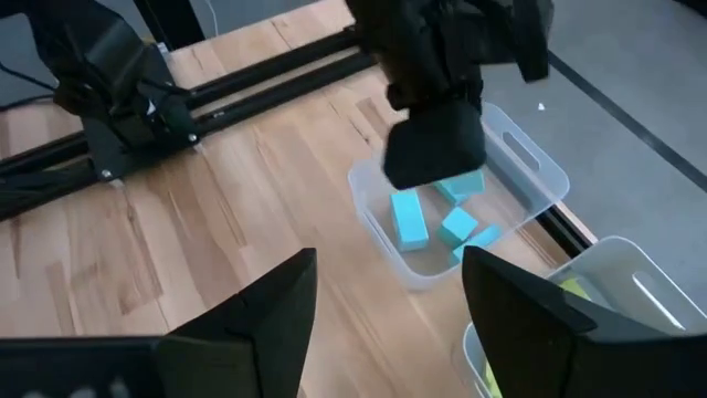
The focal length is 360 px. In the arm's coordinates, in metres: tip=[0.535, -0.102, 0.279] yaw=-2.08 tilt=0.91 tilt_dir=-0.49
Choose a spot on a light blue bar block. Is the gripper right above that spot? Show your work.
Light blue bar block: at (484, 236)
Where the gripper would land: (377, 368)
Error right in the picture ≈ 0.115 m
Error up in the picture ≈ 0.124 m
Picture right, in the arm's axes = (cos(yaw), sin(yaw)) = (cos(-2.08), sin(-2.08)) = (-0.487, -0.873)
Picture up, in the arm's axes = (-sin(yaw), cos(yaw)) = (0.873, -0.487)
Move = error right × picture right + error up × picture up = 0.115 × (-0.487, -0.873) + 0.124 × (0.873, -0.487) = (0.052, -0.161) m
Target = tip + move = (0.535, -0.102) + (0.052, -0.161) = (0.587, -0.263) m
Distance to move = √(0.052² + (-0.161)²) = 0.169 m
Lined up (within 0.02 m)? 0.169 ≥ 0.02, so no
